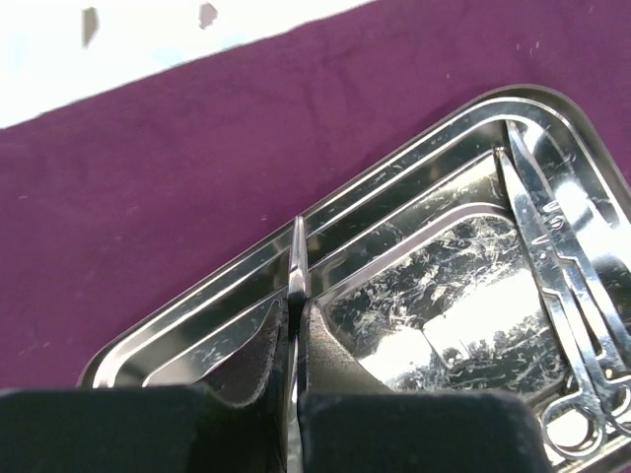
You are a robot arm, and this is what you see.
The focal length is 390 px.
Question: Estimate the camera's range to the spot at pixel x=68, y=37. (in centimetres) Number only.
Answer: 16.2

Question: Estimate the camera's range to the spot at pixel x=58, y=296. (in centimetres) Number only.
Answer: 17.1

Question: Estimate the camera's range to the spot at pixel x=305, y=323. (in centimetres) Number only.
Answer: 11.3

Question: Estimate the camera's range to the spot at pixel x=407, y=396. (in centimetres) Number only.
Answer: 3.3

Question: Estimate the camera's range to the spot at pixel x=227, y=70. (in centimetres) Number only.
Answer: 15.9

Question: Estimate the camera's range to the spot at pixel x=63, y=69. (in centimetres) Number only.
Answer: 16.3

